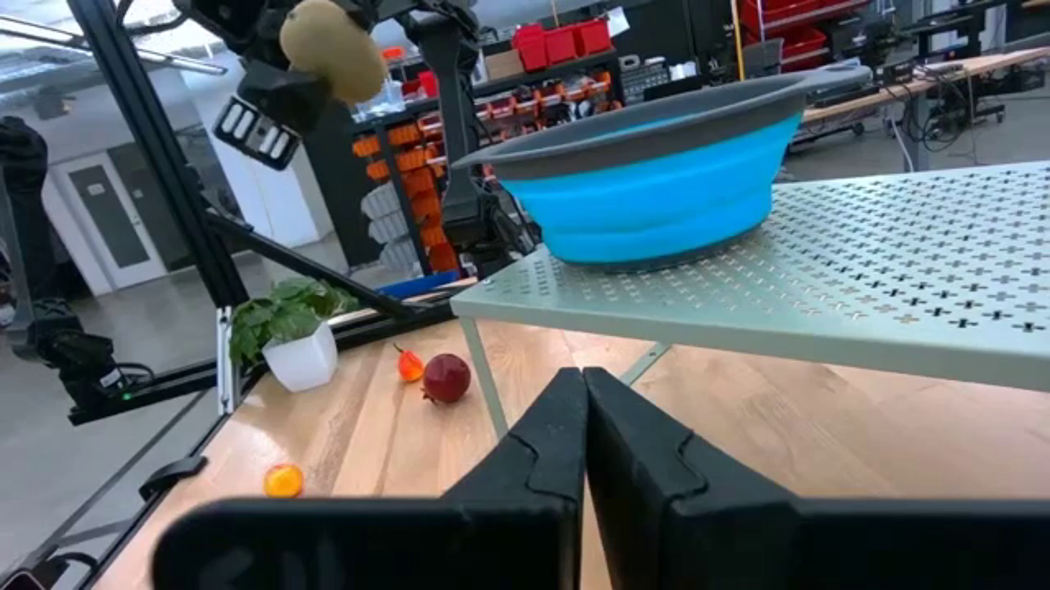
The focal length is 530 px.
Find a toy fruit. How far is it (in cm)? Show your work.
Location: (447, 376)
Edge pixels: (447, 354), (447, 402)
Span in the image = 402 - 354 = 48 px
Real span ≈ 4.7 cm
Distance = focal length × real span / span in the image = 530 × 4.7 / 48 = 51.9 cm
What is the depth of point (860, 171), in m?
3.619
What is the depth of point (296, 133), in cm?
40.7
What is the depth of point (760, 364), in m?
0.461
